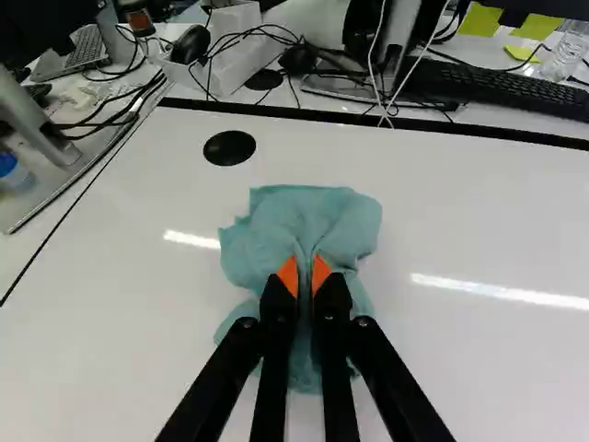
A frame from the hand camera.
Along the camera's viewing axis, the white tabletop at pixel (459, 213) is 12 inches out.
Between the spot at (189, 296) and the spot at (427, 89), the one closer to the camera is the spot at (189, 296).
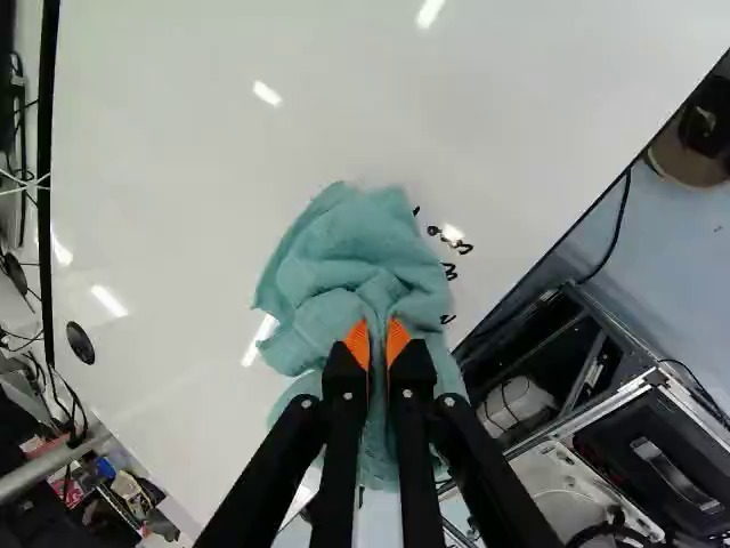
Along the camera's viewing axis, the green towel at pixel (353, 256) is 9 inches out.
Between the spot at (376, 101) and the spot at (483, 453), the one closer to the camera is the spot at (483, 453).
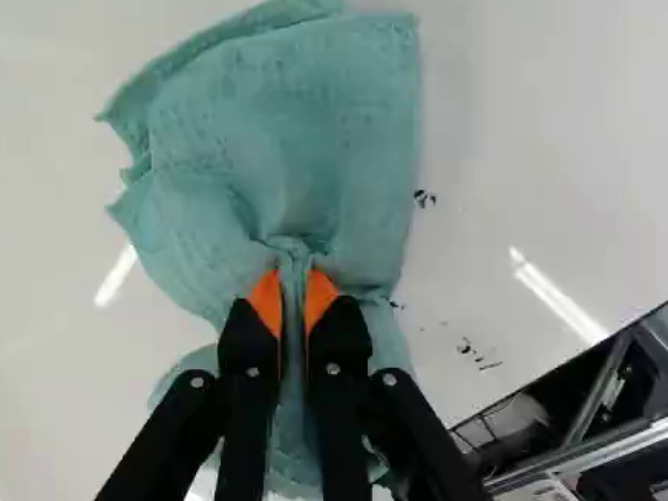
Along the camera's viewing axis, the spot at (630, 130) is 7 inches out.
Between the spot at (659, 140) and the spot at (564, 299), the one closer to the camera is the spot at (659, 140).
